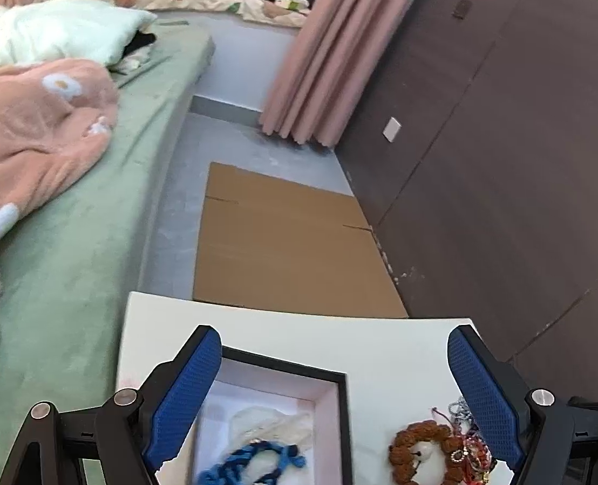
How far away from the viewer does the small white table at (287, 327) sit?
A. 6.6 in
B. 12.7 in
B
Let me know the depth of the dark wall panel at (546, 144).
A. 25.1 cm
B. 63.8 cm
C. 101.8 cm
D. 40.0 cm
B
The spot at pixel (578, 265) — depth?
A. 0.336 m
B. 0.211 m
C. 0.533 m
C
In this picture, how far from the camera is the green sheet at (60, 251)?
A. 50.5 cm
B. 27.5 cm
B
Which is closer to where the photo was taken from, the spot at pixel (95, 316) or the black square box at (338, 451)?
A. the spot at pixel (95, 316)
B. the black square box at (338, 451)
B
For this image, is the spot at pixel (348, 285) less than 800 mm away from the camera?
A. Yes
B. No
B
